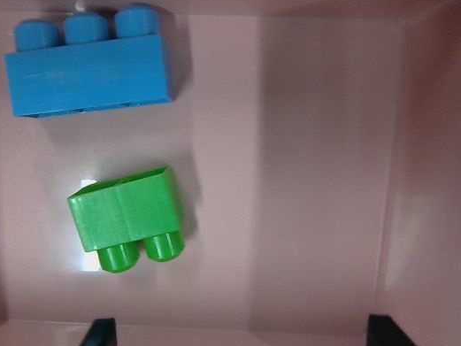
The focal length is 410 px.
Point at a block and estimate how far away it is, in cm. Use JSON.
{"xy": [97, 72], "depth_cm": 24.5}
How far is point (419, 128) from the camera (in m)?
0.246
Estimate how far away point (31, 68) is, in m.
0.246
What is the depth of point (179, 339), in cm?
29.0
